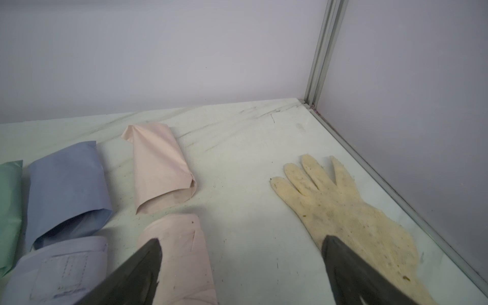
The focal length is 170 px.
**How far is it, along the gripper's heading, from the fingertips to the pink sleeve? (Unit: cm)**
approximately 15.0 cm

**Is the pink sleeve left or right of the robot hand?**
left

